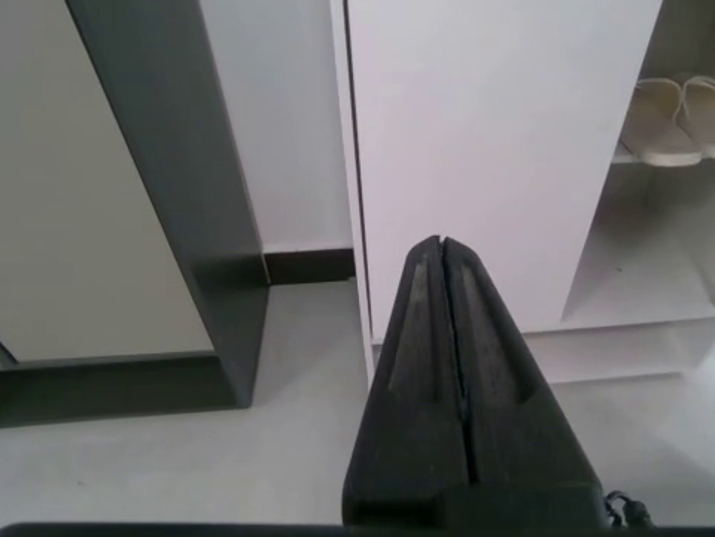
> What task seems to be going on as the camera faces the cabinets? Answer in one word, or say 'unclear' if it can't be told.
Unclear
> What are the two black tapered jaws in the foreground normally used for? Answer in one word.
Gripping
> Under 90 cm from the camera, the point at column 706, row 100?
Yes.
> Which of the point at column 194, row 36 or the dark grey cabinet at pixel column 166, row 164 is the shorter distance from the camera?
dark grey cabinet at pixel column 166, row 164
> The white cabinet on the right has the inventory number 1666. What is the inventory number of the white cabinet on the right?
The white cabinet's inventory number is 1666.
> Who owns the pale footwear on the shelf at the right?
Can't tell from the photo.
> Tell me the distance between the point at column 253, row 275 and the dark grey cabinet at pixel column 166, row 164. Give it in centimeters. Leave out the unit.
30.9
